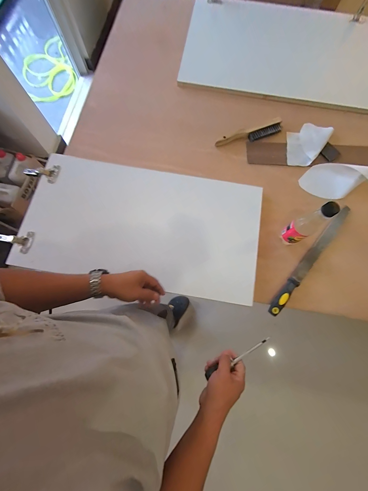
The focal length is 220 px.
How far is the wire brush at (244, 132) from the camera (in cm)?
71.4
